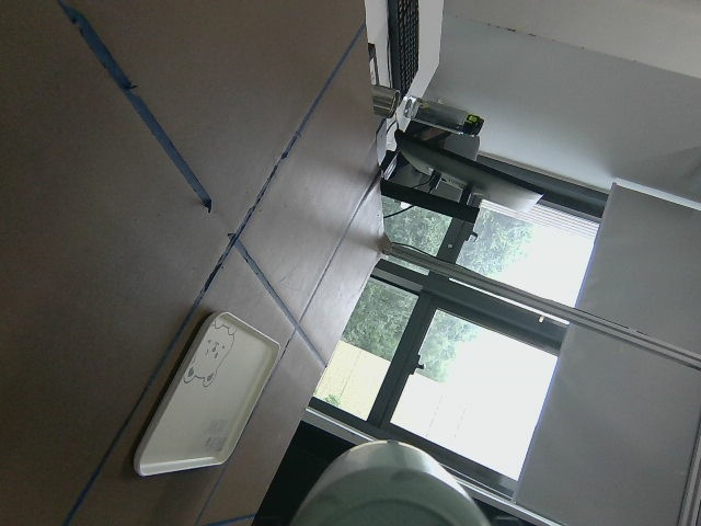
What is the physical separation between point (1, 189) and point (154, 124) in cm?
14.3

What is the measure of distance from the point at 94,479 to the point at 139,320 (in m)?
0.18

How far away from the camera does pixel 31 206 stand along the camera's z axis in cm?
35.4

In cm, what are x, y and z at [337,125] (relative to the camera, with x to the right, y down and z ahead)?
(-2.1, -22.8, 82.8)

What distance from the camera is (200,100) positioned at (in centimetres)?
48.4

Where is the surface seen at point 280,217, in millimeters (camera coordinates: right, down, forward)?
(-103, -71, 750)

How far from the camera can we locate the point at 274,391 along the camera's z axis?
1025 mm

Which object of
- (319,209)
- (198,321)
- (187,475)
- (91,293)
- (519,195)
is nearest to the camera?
(91,293)

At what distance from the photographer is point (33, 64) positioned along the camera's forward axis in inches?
12.56

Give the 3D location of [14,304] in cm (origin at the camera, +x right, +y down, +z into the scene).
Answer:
(-24.5, 2.8, 37.0)

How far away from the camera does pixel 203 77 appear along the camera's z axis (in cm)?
47.5

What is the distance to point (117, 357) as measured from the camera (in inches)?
19.96

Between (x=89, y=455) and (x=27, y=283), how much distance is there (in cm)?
23.5

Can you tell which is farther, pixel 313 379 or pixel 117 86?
pixel 313 379

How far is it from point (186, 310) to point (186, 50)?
289mm

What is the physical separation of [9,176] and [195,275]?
26.9cm

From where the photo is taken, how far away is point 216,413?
30.87 inches

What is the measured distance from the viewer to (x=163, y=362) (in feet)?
1.94

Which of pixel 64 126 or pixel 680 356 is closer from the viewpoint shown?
pixel 64 126

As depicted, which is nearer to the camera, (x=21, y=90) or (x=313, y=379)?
(x=21, y=90)

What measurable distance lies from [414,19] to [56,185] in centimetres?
94.3

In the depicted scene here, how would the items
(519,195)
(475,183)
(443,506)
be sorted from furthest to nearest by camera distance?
(475,183), (519,195), (443,506)

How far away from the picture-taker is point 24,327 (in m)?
0.39
